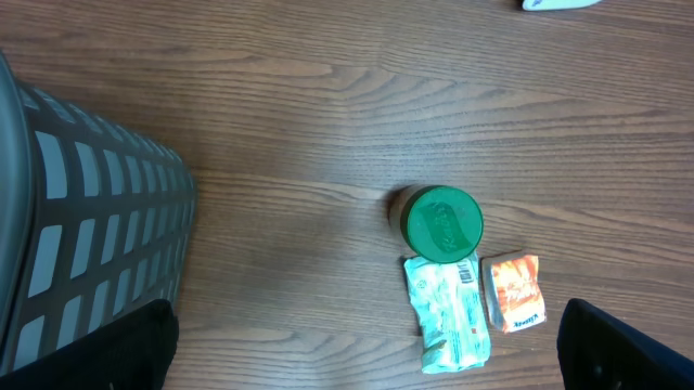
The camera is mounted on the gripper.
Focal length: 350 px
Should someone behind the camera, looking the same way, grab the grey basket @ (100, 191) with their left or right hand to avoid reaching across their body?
left

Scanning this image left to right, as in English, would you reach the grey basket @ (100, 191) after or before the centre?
before

